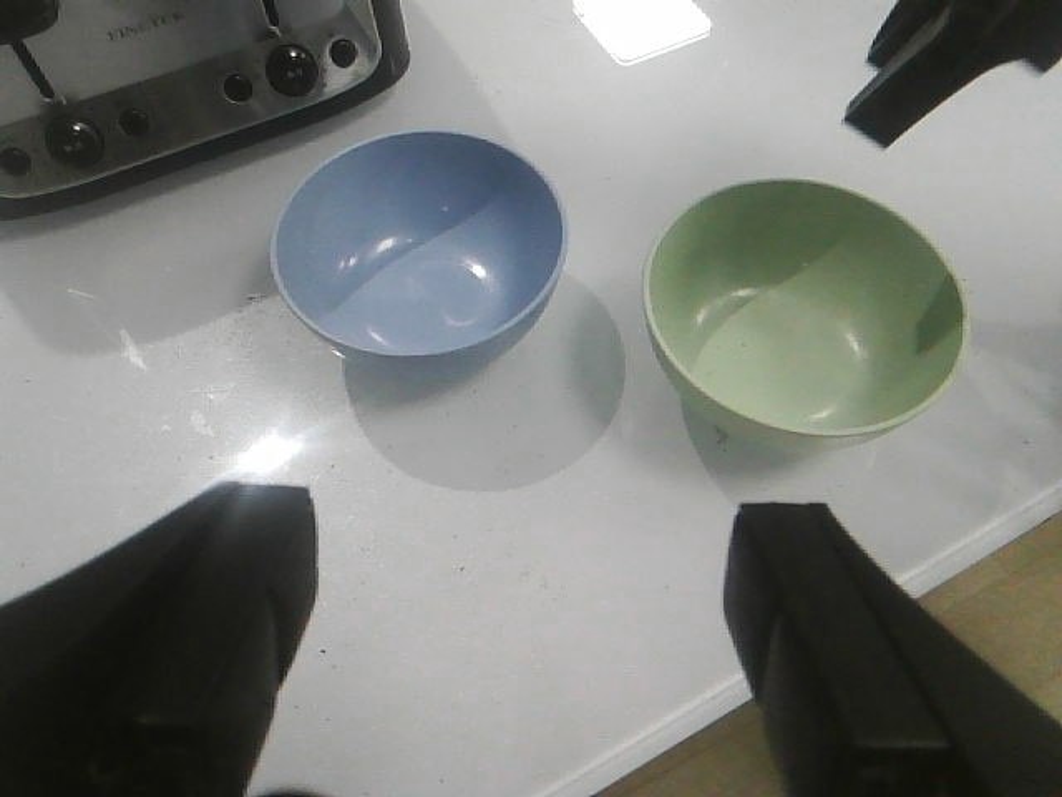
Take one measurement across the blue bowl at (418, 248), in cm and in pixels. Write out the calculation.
Actual size ~ 13.2 cm
Edges: (273, 251), (565, 236)
Size in pixels = sqrt((565 - 273)**2 + (251 - 236)**2) = 292 px
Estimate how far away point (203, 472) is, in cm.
37.1
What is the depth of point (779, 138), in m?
0.474
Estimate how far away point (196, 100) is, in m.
0.431
